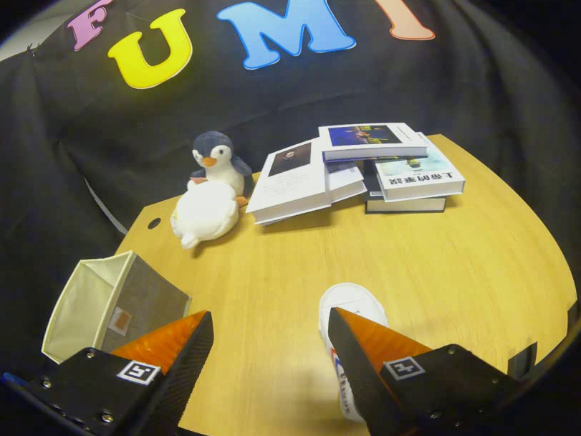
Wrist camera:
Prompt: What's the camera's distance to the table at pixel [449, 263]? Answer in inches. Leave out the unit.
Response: 12.4

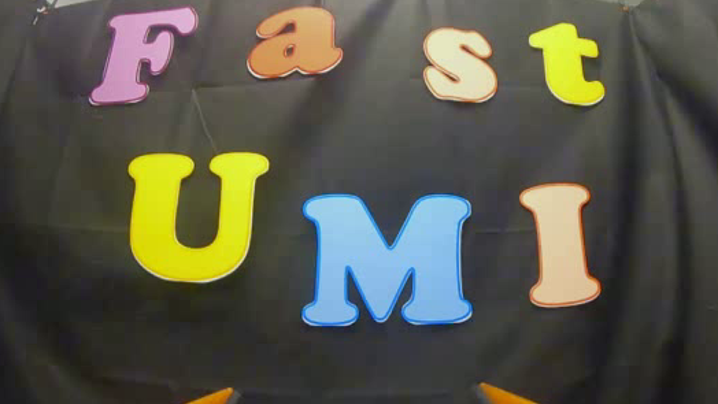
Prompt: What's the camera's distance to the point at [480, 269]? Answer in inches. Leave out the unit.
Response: 36.8

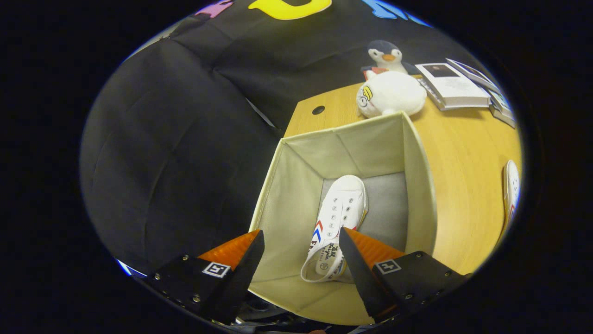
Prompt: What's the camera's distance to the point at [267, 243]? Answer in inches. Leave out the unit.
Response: 7.8

